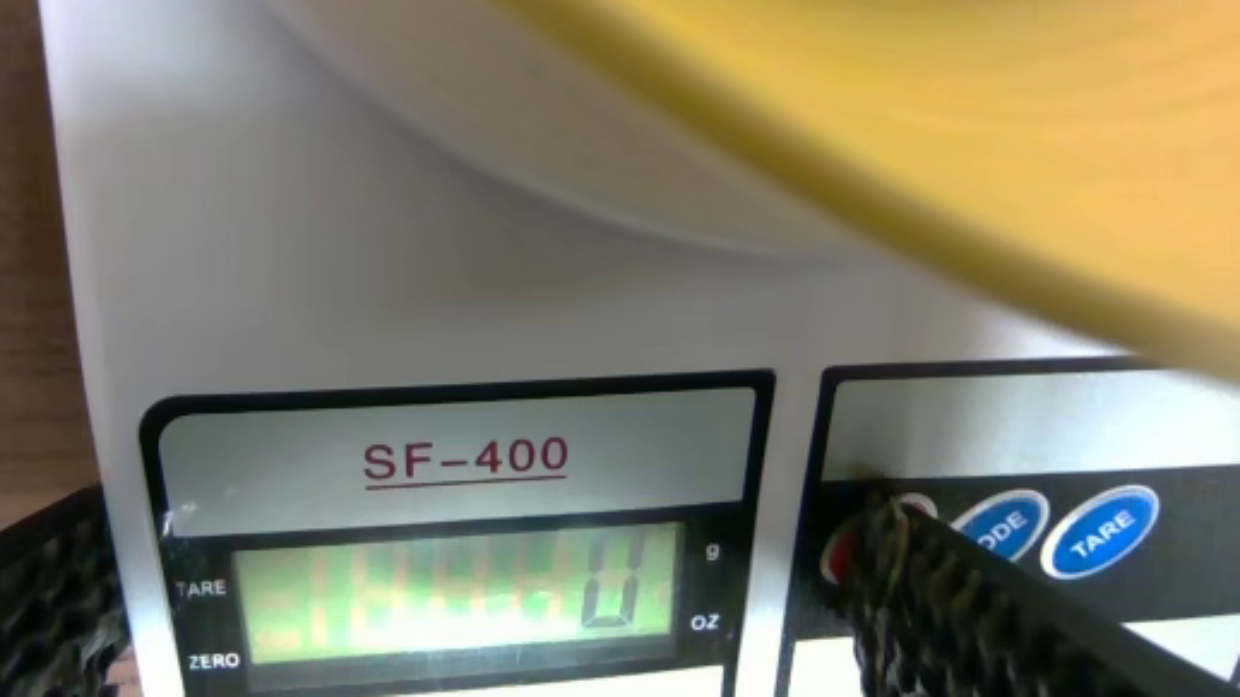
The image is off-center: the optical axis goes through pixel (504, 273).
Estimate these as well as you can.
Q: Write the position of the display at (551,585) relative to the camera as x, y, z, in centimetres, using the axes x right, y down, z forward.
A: (0.5, 3.7, 9.1)
